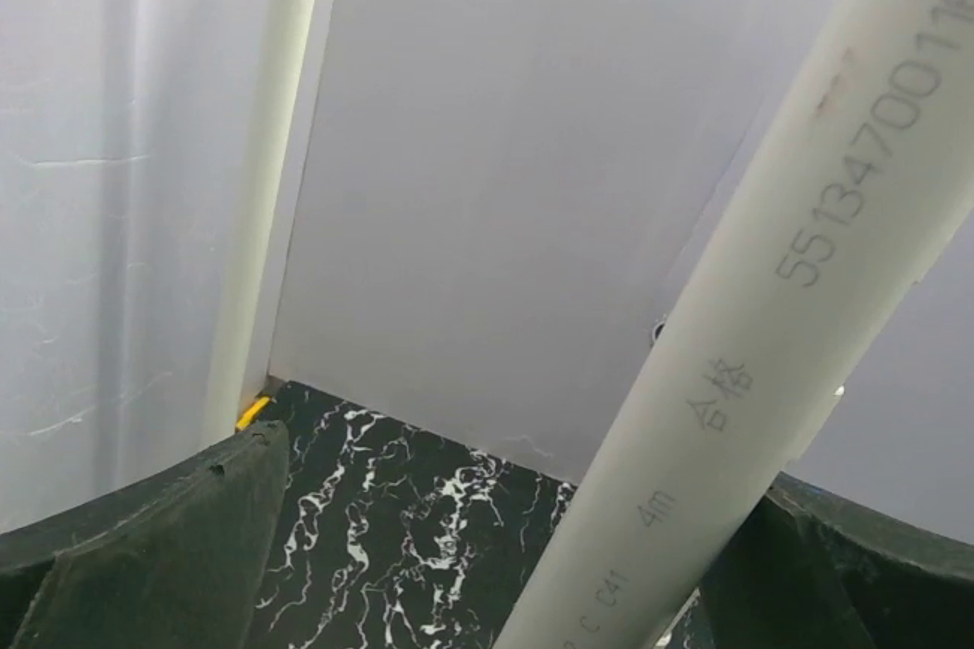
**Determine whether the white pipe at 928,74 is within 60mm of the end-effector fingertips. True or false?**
false

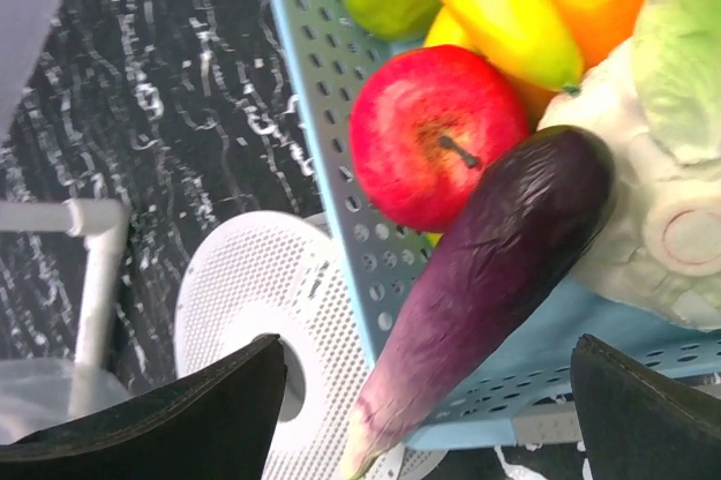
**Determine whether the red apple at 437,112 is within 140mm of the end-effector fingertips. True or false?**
true

